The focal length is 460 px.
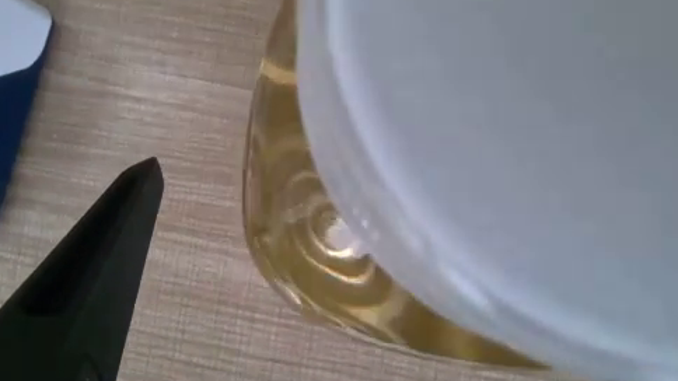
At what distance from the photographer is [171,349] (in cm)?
18.8

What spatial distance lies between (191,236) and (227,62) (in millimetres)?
79

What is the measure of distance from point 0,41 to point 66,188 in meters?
0.07

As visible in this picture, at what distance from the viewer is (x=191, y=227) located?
0.635 feet

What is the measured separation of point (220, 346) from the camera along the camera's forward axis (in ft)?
0.61

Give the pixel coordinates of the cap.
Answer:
(527,128)

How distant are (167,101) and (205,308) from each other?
94 millimetres

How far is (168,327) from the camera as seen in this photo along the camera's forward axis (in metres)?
0.19

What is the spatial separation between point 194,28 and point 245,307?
12.7 cm

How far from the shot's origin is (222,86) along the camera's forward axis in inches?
7.90

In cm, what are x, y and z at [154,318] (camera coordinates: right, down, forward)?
(-7.9, 5.5, 18.9)

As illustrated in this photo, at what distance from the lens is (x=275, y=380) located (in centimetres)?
18.5

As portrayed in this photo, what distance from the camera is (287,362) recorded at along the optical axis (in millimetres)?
186

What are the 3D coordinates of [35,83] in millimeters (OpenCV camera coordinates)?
(-136, -48, 192)

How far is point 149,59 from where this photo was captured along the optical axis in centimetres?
20.3
